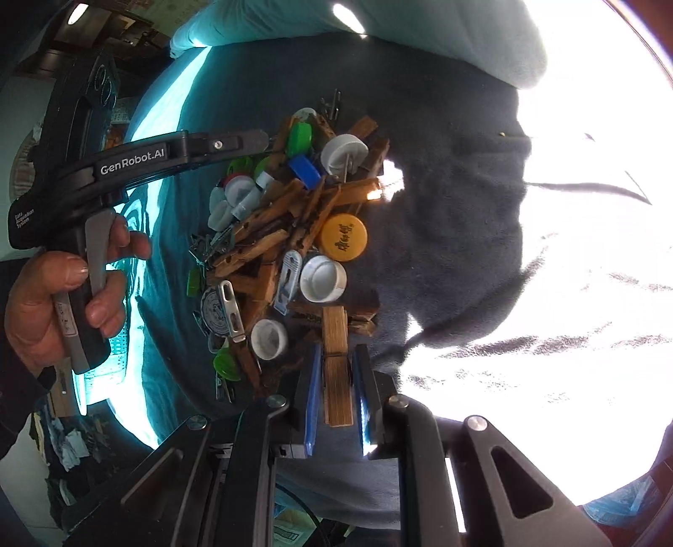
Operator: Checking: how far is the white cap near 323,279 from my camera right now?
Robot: 15.3 cm
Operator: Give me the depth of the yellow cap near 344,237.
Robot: 14.4 cm
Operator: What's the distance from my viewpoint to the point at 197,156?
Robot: 10.4 cm
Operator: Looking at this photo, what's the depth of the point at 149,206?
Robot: 34.8 cm
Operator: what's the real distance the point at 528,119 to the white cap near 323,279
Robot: 17.1 cm
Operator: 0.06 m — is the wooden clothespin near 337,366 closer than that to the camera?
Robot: Nope
